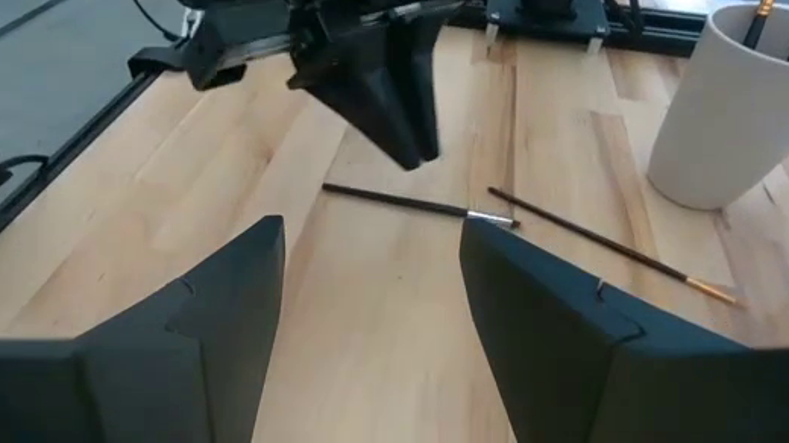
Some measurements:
The white cup seen at 748,102: still ahead of the fingertips after they advance 40 centimetres in the direction they face?
A. No
B. Yes
-> A
Does reaching the white cup seen at 748,102 mean moving the hand left or right?
A. right
B. left
-> A
